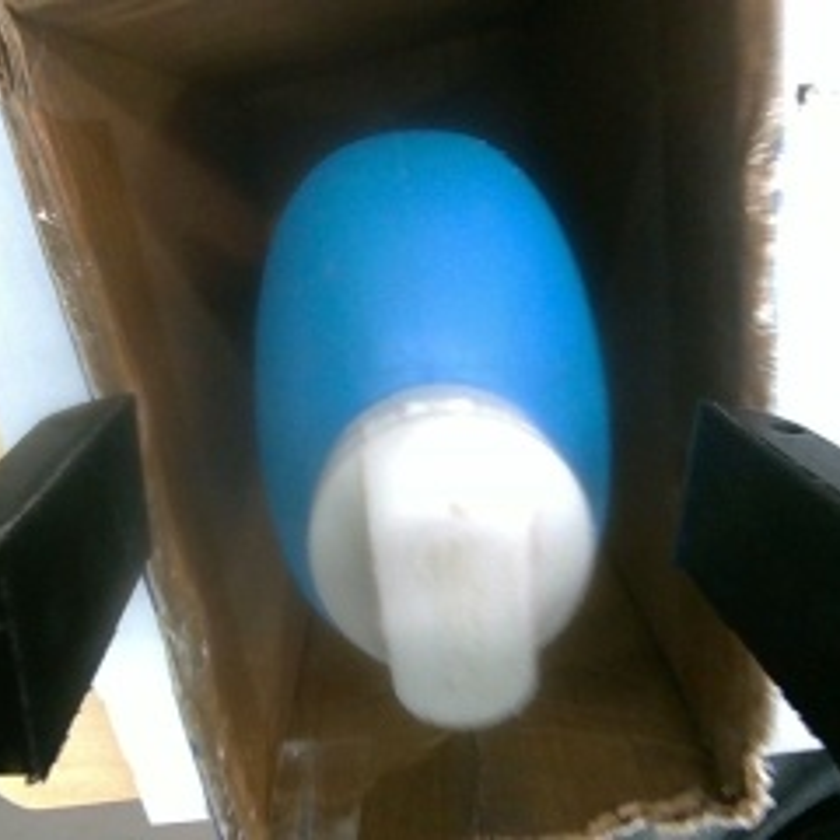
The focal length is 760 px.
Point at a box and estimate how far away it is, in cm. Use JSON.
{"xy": [180, 103], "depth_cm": 17.1}
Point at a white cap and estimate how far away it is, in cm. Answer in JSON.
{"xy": [453, 516], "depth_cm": 7.7}
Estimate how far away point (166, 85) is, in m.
0.161
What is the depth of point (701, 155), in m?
0.114
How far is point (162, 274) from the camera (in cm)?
14.2
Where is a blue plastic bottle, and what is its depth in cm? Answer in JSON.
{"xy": [432, 372], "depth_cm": 9.5}
